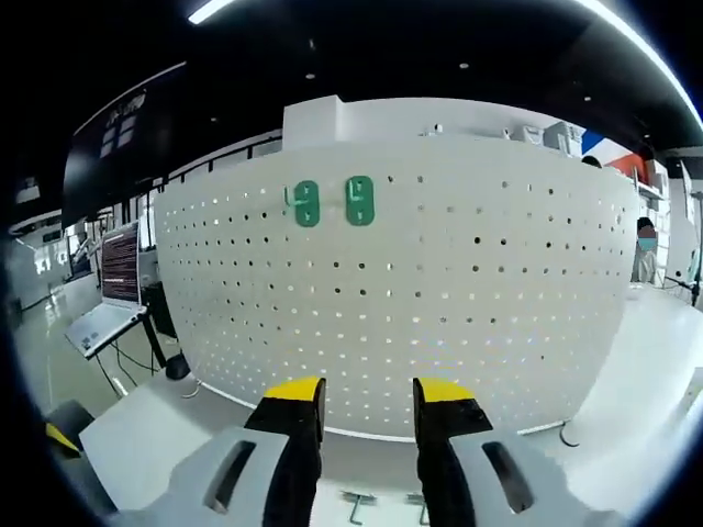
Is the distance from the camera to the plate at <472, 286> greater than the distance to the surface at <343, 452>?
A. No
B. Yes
A
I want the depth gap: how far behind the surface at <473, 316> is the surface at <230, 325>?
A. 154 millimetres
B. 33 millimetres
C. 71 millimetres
C
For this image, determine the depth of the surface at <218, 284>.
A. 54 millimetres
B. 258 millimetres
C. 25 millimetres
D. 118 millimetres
B
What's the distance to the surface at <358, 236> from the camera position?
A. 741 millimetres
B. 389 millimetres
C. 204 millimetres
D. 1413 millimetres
C
